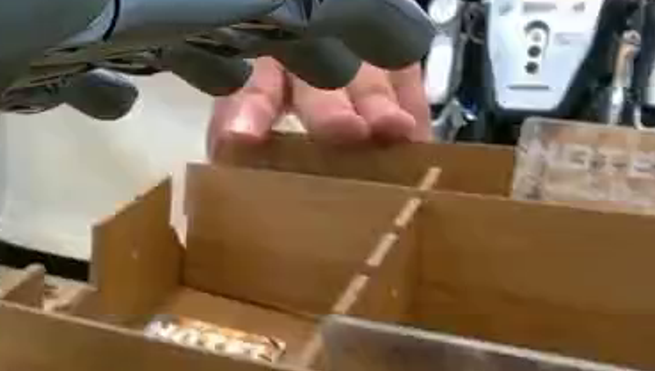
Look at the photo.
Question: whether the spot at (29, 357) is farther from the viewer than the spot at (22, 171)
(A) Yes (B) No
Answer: B

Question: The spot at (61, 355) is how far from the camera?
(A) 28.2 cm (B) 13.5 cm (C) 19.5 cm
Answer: C

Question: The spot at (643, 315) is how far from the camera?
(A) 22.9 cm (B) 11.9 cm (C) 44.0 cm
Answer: A

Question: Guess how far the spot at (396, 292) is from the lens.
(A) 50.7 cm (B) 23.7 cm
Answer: B

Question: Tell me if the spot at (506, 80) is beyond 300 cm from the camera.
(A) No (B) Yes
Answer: A

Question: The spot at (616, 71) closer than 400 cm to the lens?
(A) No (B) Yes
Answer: B

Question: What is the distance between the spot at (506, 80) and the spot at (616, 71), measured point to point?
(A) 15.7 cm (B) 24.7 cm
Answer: B

